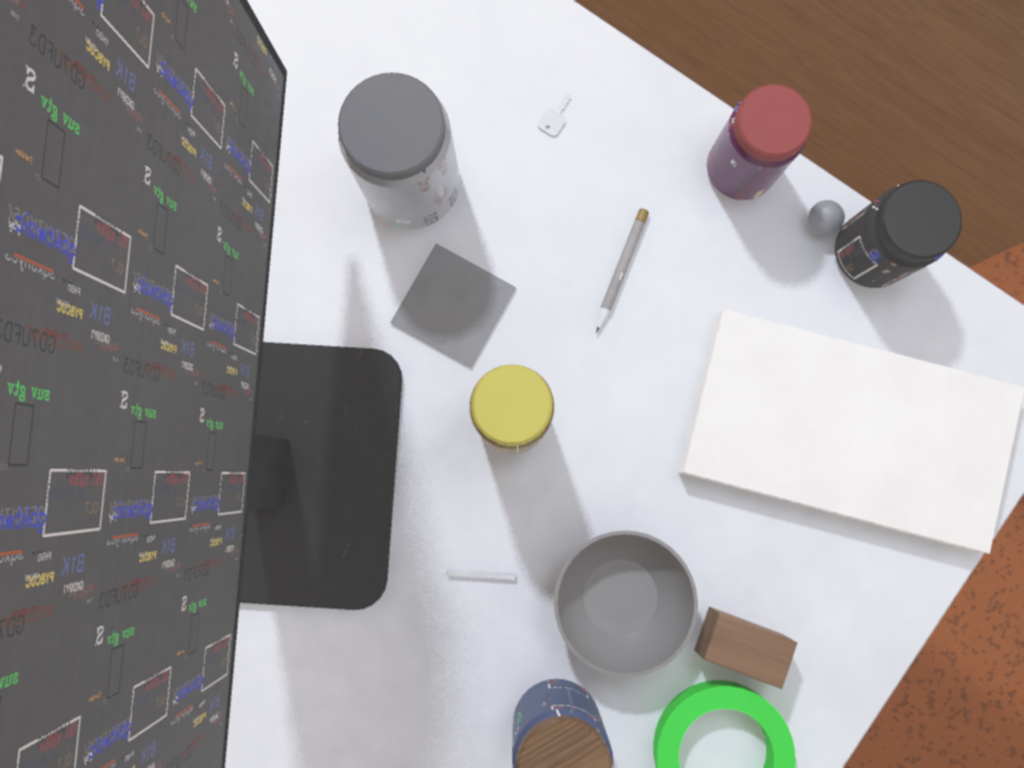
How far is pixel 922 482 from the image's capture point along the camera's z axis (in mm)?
764

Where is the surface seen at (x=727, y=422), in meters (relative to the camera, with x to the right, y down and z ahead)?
(0.178, 0.032, 0.770)

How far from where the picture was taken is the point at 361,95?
0.68m

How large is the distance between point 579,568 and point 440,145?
35.5 centimetres

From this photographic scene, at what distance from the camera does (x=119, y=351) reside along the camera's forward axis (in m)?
0.42

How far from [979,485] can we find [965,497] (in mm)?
15

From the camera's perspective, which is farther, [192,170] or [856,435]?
[856,435]

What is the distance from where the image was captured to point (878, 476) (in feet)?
2.51

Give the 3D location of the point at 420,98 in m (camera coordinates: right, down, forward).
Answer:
(-0.067, -0.208, 0.679)

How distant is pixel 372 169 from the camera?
674mm

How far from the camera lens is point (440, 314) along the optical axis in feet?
2.63

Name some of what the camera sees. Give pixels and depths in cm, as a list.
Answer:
- jar [759, 141]: 70.5 cm

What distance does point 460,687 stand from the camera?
77.3cm

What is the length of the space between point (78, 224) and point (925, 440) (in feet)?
2.16

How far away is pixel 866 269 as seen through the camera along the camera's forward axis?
76.2cm

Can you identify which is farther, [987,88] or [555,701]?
[987,88]

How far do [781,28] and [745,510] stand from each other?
2.235 ft

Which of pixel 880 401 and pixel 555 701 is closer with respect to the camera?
pixel 555 701
